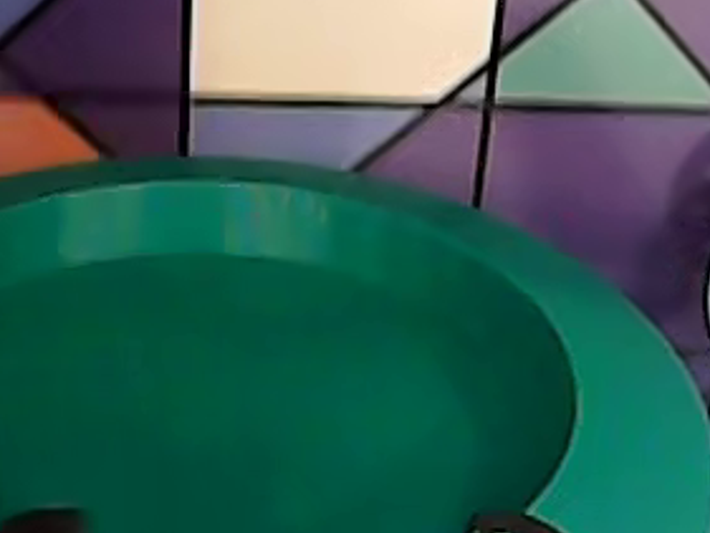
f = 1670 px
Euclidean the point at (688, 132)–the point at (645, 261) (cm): 3.1
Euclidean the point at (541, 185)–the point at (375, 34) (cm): 4.8
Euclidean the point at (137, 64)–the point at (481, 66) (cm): 6.6
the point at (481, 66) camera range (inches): 12.6
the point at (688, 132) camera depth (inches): 13.0
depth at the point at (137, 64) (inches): 12.2
